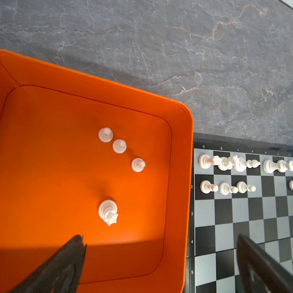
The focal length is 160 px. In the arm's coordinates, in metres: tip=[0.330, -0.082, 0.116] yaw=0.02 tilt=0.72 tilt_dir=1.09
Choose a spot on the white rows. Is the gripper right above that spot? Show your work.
White rows: pixel (232, 162)
Going straight down, the gripper lands at: (124, 209)
Gap right in the picture: about 0.132 m
Gap up in the picture: about 0.052 m
Picture right, in the arm's axes = (cos(yaw), sin(yaw)) = (cos(0.02), sin(0.02)) = (1.000, 0.020)
Picture up, in the arm's axes = (-sin(yaw), cos(yaw)) = (-0.020, 1.000)
Move = gap right * picture right + gap up * picture up = 0.132 * (1.000, 0.020) + 0.052 * (-0.020, 1.000) = (0.131, 0.055) m
Goal = tip + move = (0.330, -0.082) + (0.131, 0.055) = (0.461, -0.027) m
Length of the move = sqrt(0.131^2 + 0.055^2) = 0.142 m
Lined up (within 0.02 m)? 0.142 >= 0.02, so no
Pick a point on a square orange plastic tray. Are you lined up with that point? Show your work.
Square orange plastic tray: pixel (85, 88)
Going straight down, the gripper lands at: (124, 209)
Gap right in the picture: about -0.048 m
Gap up in the picture: about 0.117 m
Picture right, in the arm's axes = (cos(yaw), sin(yaw)) = (cos(0.02), sin(0.02)) = (1.000, 0.020)
Picture up, in the arm's axes = (-sin(yaw), cos(yaw)) = (-0.020, 1.000)
Move = gap right * picture right + gap up * picture up = -0.048 * (1.000, 0.020) + 0.117 * (-0.020, 1.000) = (-0.050, 0.116) m
Goal = tip + move = (0.330, -0.082) + (-0.050, 0.116) = (0.280, 0.034) m
Length of the move = sqrt((-0.050)^2 + 0.116^2) = 0.126 m
Lined up (within 0.02 m)? 0.126 >= 0.02, so no
